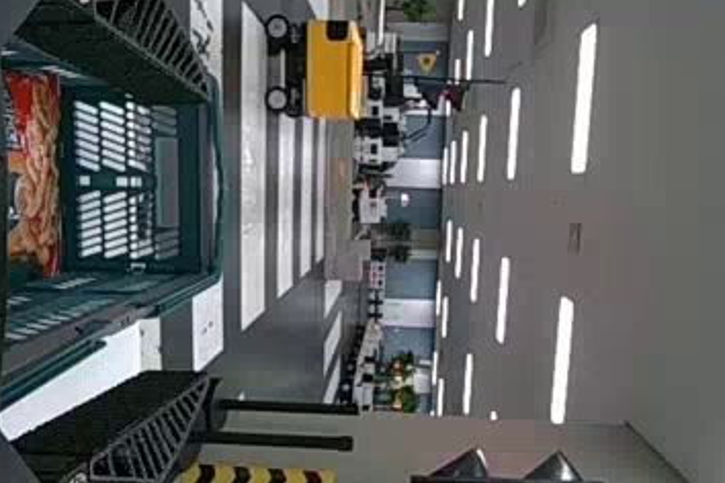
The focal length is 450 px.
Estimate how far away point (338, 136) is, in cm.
699.8
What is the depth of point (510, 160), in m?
6.314
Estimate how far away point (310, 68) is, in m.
3.433
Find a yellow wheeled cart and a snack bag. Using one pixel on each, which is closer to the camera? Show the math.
Yellow wheeled cart: pixel (320, 44), depth ≈ 336.7 cm
Snack bag: pixel (29, 89), depth ≈ 34.0 cm
Comparison: 34.0 < 336.7
Closer to the camera: snack bag
